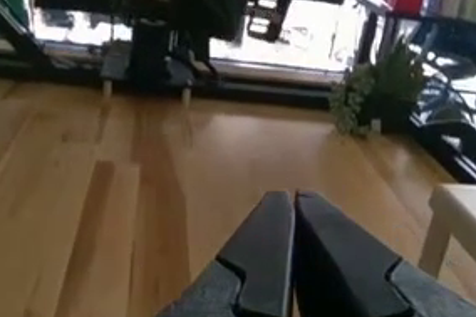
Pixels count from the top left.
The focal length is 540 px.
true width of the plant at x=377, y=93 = 9 cm.
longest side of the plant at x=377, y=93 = 13 cm.
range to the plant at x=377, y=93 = 72 cm.
